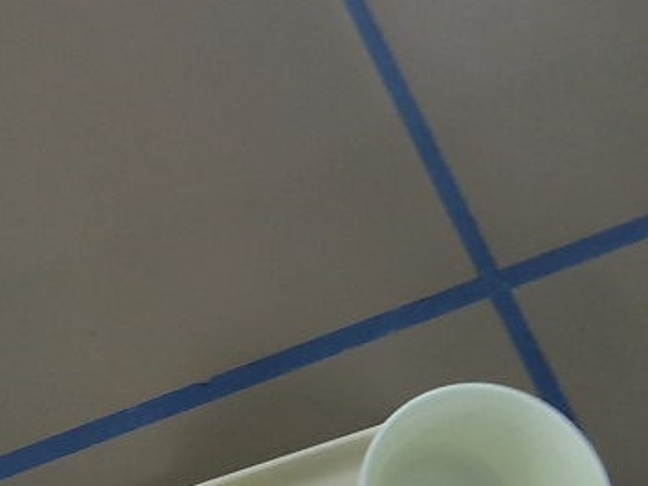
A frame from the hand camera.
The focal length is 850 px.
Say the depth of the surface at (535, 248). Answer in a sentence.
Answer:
It's about 38.8cm away.
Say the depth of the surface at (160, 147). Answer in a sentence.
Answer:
It's about 39.6cm away.
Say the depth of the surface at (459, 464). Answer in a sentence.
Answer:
It's about 34.7cm away.
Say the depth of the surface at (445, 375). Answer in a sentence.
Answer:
It's about 36.6cm away.
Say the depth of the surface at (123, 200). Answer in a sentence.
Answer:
It's about 38.6cm away.
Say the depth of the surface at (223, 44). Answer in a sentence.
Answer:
It's about 41.6cm away.
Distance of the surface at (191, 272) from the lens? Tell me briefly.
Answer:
Estimated at 37.6cm.
